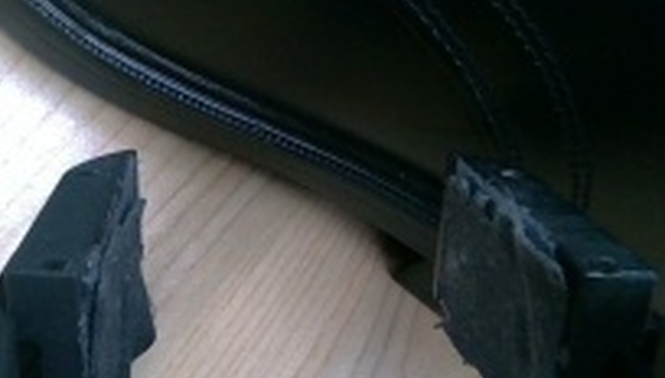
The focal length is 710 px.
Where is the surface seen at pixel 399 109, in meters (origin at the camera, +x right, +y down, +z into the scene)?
(0.009, -0.011, 0.104)

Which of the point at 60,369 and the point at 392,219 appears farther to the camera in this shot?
the point at 392,219

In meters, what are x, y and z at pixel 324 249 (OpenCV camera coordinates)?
(-0.002, 0.012, 0.147)

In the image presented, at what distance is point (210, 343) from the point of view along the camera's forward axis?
0.130m

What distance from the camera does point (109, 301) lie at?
7.9 centimetres

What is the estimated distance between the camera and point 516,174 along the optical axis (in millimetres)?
100

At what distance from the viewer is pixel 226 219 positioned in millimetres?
139

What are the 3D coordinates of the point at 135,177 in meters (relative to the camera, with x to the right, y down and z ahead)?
(-0.029, -0.002, 0.100)

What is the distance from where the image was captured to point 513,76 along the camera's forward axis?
0.312 ft

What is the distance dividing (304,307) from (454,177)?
51mm

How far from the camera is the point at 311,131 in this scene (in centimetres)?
11.5

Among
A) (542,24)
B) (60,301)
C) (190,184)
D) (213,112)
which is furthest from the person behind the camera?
(190,184)

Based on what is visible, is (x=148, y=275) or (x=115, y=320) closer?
(x=115, y=320)

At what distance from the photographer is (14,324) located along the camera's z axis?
2.67 inches

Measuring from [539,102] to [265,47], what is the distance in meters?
0.044

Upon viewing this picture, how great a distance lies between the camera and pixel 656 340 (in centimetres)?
7.7

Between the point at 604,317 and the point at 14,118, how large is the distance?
104 millimetres

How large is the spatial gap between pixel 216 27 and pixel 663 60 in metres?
0.059

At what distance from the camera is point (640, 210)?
0.103 metres

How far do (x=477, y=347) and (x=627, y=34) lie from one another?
4.2 cm

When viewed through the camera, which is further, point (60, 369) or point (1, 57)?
point (1, 57)

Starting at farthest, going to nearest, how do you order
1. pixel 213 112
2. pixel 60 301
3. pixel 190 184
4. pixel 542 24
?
pixel 190 184, pixel 213 112, pixel 542 24, pixel 60 301

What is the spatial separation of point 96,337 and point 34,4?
0.061 meters
